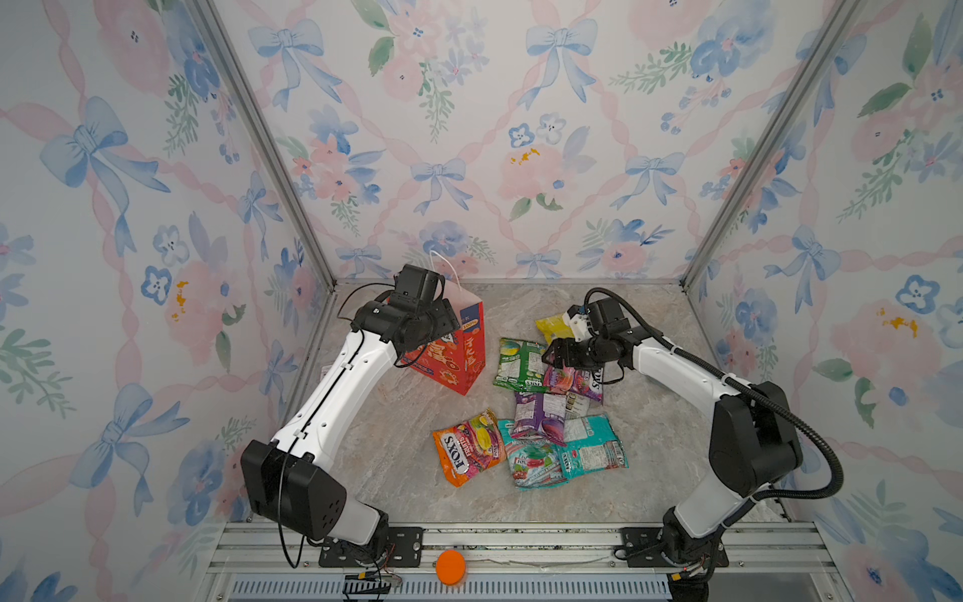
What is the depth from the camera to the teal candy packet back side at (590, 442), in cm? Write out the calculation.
Physical size ≈ 12.0 cm
Edges: (585, 416), (595, 469)
Apparent size = √((595 − 585)² + (469 − 416)²) = 54 px
Focal length ≈ 370 px
Distance = focal length × physical size / apparent size = 370 × 12.0 / 54 = 82.2 cm
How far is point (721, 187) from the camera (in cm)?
101.1
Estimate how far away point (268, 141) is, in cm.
88.4
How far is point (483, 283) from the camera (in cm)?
123.2
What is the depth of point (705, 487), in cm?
57.7
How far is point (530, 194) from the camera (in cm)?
103.5
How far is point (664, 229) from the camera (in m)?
1.124
